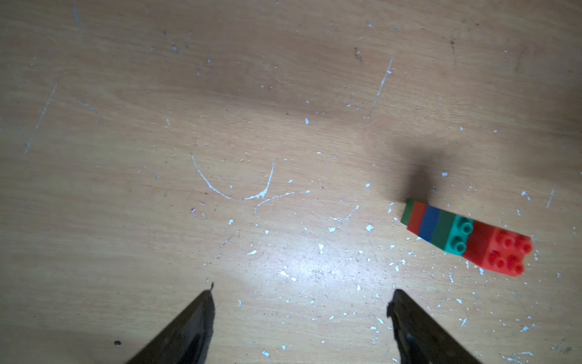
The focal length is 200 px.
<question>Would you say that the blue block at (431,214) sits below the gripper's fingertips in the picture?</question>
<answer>No.</answer>
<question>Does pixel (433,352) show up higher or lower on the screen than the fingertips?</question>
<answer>In the photo, pixel (433,352) appears lower than the fingertips.</answer>
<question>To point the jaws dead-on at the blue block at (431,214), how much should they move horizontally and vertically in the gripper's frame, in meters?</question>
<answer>It's 0.133 meters to the right and 0.028 meters down.</answer>
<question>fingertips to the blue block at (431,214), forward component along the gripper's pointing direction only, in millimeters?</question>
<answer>Around 103 millimeters to go.</answer>
